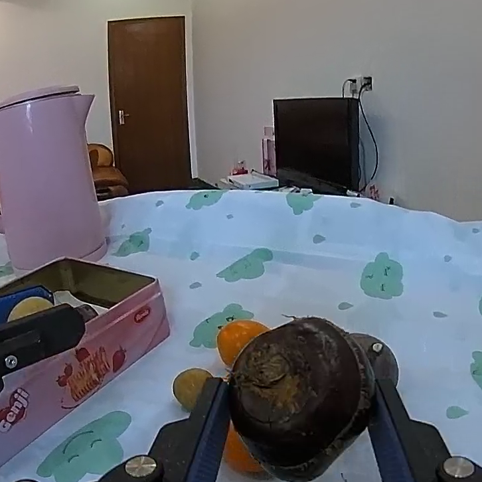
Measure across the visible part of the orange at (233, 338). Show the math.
Actual span: about 3.3 cm
Endpoints: (219, 353), (253, 320)
Span in pixels = sqrt((253 - 219)^2 + (353 - 320)^2) = 47 px
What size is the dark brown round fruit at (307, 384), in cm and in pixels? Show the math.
Actual span: about 4.0 cm
Endpoints: (248, 447), (349, 340)
Span in pixels = sqrt((349 - 248)^2 + (447 - 340)^2) = 147 px
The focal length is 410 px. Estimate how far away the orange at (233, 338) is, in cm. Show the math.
Distance from the camera = focal length * actual span / span in pixels = 410 * 3.3 / 47 = 28.8 cm
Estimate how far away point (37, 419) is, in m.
0.208
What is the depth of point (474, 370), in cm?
26.7
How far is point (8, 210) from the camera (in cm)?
41.0
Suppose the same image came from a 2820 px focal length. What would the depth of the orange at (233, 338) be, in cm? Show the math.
Distance from the camera = focal length * actual span / span in pixels = 2820 * 3.3 / 47 = 198.0 cm
